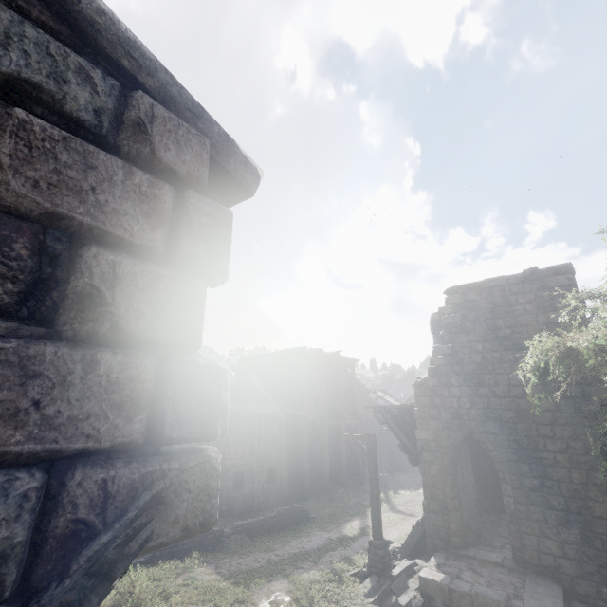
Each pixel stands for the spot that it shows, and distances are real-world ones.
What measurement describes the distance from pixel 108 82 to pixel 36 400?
1424 millimetres

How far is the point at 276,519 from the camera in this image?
15070 mm

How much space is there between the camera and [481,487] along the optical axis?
14758 millimetres

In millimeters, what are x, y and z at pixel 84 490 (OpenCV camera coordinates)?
(-763, 653, 1059)

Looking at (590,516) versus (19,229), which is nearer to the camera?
(19,229)

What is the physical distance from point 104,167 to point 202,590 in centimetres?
1230

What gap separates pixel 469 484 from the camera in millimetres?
11891

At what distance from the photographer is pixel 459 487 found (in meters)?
11.3

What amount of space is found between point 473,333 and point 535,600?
7840mm

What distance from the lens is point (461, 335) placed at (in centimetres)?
1230

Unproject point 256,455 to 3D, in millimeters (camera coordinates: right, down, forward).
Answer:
(-2888, 9365, 18672)

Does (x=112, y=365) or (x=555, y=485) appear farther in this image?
(x=555, y=485)

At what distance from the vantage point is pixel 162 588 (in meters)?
8.91

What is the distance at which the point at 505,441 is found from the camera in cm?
1062

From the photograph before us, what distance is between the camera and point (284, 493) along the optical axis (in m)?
19.5

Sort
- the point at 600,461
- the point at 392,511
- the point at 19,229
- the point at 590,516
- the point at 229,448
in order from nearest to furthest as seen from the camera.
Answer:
the point at 19,229 → the point at 600,461 → the point at 590,516 → the point at 229,448 → the point at 392,511

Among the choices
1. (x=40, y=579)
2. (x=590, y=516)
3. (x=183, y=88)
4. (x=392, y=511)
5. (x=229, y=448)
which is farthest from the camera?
(x=392, y=511)

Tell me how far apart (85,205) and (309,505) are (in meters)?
22.2

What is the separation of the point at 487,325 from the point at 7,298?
13.6m

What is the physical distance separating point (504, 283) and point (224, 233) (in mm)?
13015

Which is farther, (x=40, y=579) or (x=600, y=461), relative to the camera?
(x=600, y=461)

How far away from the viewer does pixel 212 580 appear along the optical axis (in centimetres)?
957

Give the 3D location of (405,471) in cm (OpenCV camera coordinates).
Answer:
(1042, 1721, 3103)
